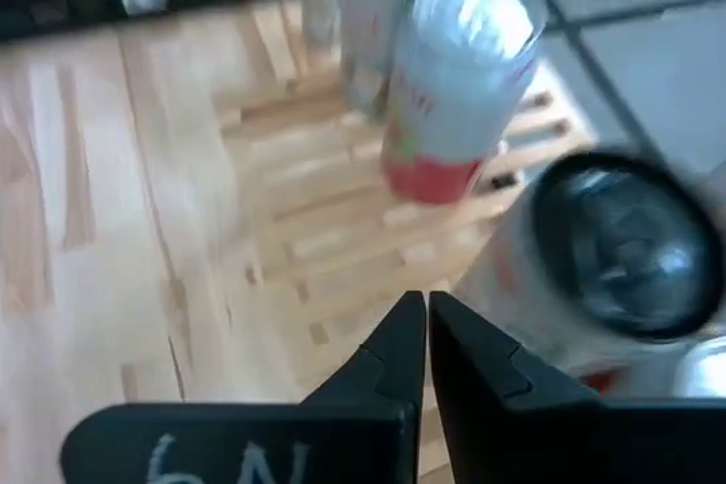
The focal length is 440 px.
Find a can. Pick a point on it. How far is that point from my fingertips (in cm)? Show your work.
Where the fingertips would meet: at (434, 312), depth ~ 10.9 cm
Can: at (465, 53), depth ~ 17.6 cm
Ahead = object depth - fingertip depth = 17.6 - 10.9 = 6.7 cm
Right of the fingertips ~ 1.9 cm
Down from the fingertips ~ -9.3 cm
Straight-line distance = sqrt(ahead**2 + right**2 + down**2) = sqrt(6.7**2 + 1.9**2 + (-9.3)**2) = 11.6 cm
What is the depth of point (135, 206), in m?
0.441
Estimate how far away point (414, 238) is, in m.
0.271
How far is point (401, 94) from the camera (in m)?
0.206
